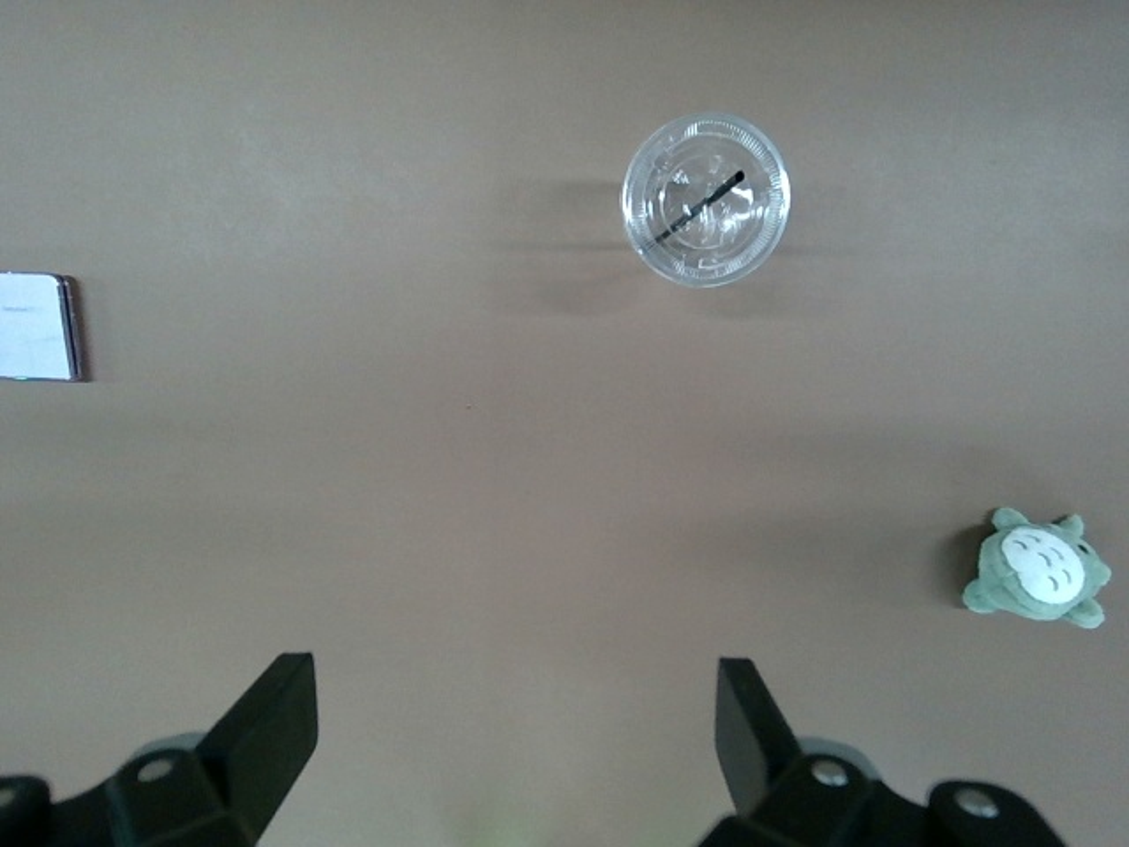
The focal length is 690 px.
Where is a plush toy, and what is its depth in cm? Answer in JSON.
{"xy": [1041, 574], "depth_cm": 53.1}
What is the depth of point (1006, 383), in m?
0.562
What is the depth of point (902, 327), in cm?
55.3
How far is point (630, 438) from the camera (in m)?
0.576
